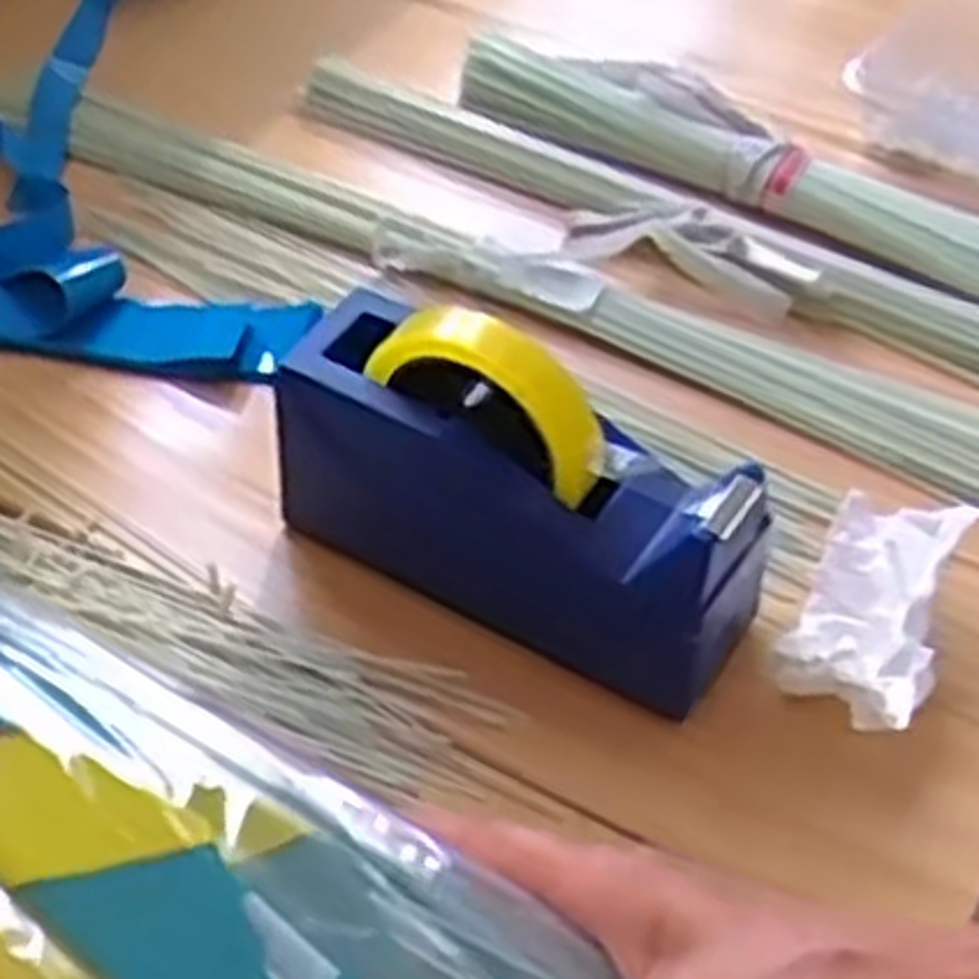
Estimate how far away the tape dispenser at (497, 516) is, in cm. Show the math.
Opposite edges: (277, 370), (757, 612)
Actual size ≈ 21.8 cm
Size in the image = √((757 − 277)² + (612 − 370)²) = 538 px
Focal length ≈ 1470 px
Distance from the camera = focal length × actual size ÷ size in the image = 1470 × 21.8 ÷ 538 = 59.6 cm
